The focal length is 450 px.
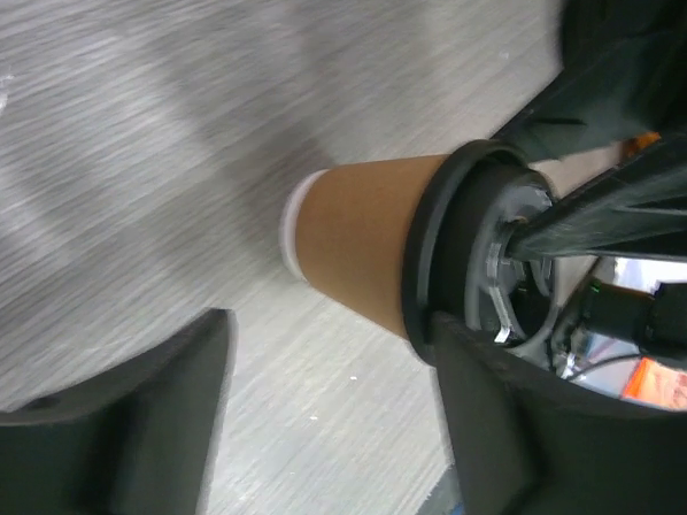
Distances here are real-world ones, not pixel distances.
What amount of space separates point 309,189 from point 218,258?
2.03 inches

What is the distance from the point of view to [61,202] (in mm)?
149

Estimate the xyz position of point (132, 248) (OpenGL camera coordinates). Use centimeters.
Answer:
(-7.9, 0.3, -16.8)

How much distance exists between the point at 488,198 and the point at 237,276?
114 mm

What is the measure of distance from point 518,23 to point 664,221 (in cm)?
23.8

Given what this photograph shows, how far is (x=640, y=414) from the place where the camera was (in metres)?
0.062

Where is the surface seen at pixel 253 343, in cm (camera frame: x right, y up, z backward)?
(-4.3, -4.1, -21.6)

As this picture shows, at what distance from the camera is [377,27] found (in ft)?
0.766

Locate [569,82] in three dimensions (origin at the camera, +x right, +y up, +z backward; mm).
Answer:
(81, 63, -161)

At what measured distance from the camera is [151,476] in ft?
0.275

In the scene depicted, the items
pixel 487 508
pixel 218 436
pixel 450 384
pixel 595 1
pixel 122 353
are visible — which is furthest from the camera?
pixel 595 1

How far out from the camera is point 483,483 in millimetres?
96

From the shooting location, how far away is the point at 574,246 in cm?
16.1

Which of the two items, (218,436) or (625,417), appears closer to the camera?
(625,417)

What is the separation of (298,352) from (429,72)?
0.588 feet

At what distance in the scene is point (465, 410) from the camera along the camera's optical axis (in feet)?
0.355

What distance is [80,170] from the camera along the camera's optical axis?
0.151 meters

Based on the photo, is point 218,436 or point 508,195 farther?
point 218,436

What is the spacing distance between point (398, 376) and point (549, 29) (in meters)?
0.300

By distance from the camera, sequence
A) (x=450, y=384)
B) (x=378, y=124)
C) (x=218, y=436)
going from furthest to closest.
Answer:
(x=378, y=124), (x=218, y=436), (x=450, y=384)

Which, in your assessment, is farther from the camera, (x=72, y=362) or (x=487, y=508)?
(x=72, y=362)

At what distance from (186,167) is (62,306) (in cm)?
6.7

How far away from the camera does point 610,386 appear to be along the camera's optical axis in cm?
75.1
